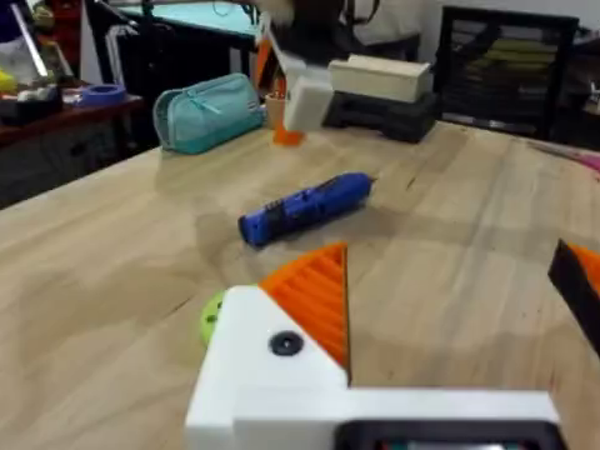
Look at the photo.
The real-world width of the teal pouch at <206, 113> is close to 10.8 cm.
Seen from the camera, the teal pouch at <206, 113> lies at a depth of 76.6 cm.
